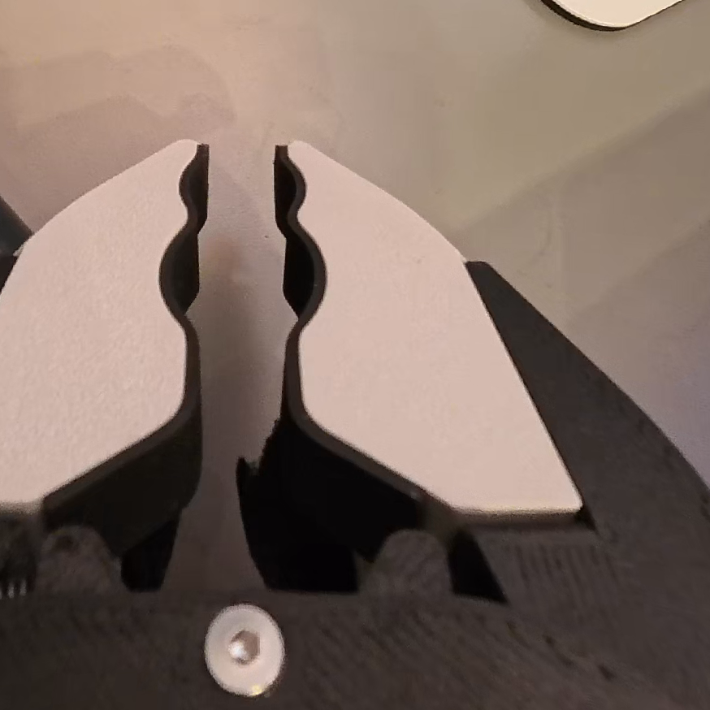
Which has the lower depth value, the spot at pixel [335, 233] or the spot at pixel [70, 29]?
The spot at pixel [335, 233].
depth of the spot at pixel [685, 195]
~22.4cm.
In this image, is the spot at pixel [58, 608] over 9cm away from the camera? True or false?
False.
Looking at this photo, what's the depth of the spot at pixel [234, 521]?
~15.2cm.
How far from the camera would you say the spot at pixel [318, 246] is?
~9.6cm.
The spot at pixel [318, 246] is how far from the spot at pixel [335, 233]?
~0.5cm.
